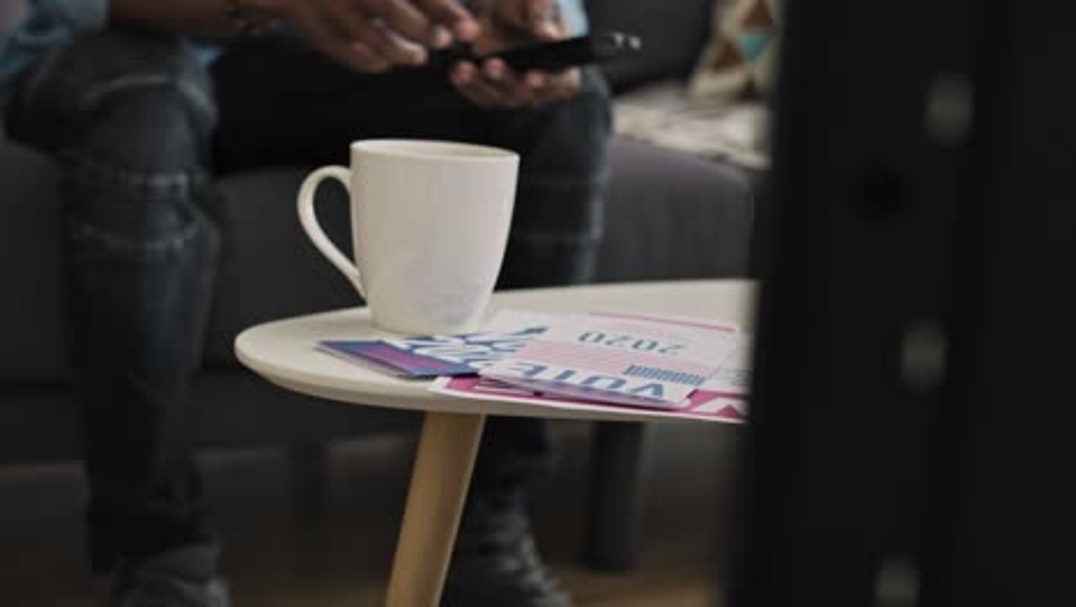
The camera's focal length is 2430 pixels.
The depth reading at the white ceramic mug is 4.4 feet.
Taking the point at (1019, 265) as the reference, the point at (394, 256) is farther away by 2.3 feet.
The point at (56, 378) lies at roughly 6.0 feet from the camera.
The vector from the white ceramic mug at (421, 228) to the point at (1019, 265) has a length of 2.4 feet.
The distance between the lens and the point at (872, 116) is 2.2 feet.
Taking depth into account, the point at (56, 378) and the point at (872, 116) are 4.2 feet apart.
